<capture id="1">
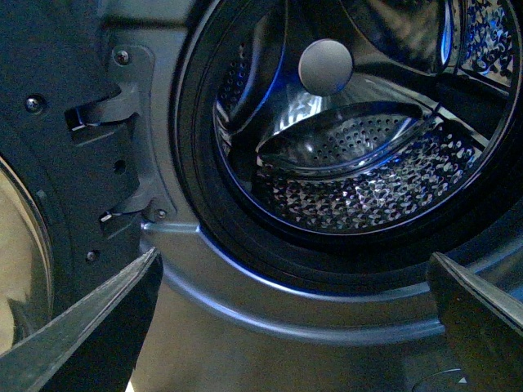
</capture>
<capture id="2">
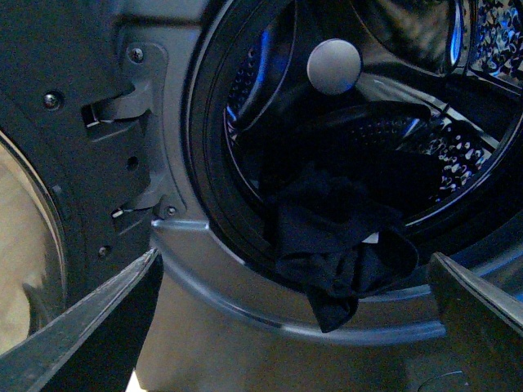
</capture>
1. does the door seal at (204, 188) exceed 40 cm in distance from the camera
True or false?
false
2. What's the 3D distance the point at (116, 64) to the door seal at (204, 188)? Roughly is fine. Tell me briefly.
Approximately 14 cm.
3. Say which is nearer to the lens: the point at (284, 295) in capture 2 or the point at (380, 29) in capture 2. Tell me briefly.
The closer one is the point at (284, 295) in capture 2.
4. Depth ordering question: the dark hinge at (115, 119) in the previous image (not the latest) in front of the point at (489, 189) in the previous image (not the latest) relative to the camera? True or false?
true
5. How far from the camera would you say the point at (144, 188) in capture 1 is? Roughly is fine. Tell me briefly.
The camera is 30 cm from the point at (144, 188) in capture 1.
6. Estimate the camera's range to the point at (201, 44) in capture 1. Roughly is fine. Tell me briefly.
About 25 cm.
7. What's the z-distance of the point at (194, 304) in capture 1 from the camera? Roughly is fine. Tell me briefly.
About 40 cm.
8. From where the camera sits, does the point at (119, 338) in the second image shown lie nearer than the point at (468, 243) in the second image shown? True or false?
true
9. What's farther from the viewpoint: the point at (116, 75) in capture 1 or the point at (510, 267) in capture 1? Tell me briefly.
The point at (510, 267) in capture 1 is farther.
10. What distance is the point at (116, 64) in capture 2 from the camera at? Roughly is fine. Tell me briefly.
Somewhere near 22 cm.
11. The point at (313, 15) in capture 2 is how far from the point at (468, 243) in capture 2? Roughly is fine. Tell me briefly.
Straight line: 48 cm.
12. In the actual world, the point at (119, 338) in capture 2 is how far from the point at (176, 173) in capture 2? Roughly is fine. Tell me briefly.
Roughly 25 cm in a straight line.
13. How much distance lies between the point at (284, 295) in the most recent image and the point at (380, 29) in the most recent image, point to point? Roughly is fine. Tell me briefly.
My estimate is 54 cm.
